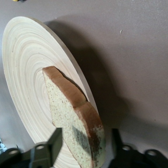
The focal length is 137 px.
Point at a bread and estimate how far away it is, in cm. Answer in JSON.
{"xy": [77, 123], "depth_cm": 14.1}
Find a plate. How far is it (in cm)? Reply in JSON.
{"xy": [29, 66], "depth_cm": 27.2}
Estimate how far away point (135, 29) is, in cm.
13.2
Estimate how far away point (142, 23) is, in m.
0.126
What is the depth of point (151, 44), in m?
0.127
